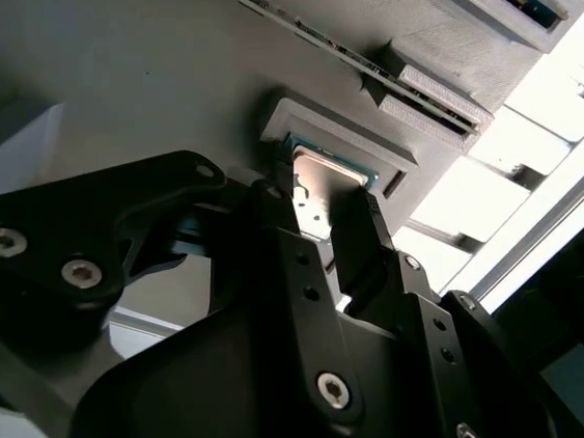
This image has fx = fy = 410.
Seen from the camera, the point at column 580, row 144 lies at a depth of 6.7 inches.
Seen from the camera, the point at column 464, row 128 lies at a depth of 4.8 inches.
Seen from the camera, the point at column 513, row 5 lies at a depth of 4.5 inches.
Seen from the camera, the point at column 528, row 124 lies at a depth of 6.5 inches.
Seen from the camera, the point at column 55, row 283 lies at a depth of 2.5 inches.
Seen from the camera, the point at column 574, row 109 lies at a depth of 6.3 inches.
